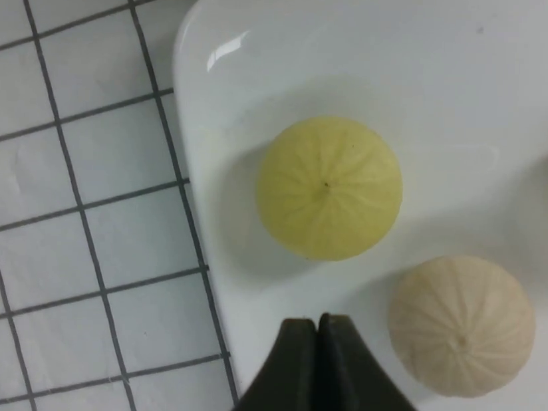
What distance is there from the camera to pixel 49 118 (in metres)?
0.273

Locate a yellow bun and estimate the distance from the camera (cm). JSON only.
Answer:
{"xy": [328, 187], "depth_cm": 20.4}

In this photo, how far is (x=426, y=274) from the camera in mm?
213

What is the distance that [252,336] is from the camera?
0.800ft

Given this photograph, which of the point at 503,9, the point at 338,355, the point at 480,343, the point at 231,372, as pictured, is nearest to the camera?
the point at 338,355

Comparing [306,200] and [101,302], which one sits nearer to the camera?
[306,200]

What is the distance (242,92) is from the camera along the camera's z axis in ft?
0.792

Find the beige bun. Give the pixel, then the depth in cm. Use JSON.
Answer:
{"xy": [461, 324], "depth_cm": 19.8}

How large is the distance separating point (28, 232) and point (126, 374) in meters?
0.078

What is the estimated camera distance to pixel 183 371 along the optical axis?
268 millimetres

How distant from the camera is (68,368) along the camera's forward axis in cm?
27.8

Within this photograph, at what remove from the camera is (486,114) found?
23.1 centimetres

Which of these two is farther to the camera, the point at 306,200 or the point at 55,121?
the point at 55,121

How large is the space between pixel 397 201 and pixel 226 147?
7.3 centimetres

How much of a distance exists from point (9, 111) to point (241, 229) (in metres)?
0.123

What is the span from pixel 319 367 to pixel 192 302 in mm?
175

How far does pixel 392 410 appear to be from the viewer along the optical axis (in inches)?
3.23

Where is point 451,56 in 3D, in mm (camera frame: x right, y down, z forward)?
(69, -58, 231)

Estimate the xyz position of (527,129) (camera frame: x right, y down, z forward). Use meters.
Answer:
(0.097, -0.029, 0.228)
